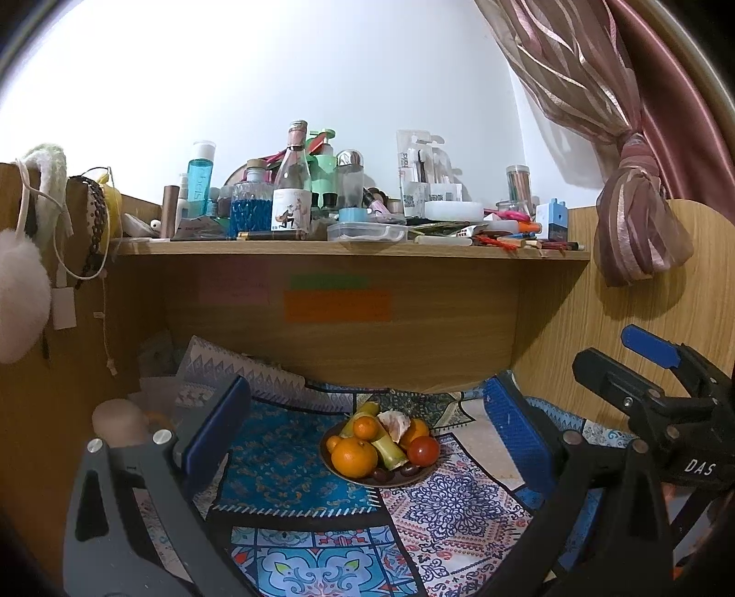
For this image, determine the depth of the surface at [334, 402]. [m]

0.530 metres

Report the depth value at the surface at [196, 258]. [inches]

18.5 inches

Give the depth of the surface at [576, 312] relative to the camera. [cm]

41.7 centimetres

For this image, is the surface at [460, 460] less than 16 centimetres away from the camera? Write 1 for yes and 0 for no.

0

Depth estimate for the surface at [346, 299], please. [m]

0.537 metres

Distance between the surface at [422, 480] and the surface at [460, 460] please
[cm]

8.1 centimetres

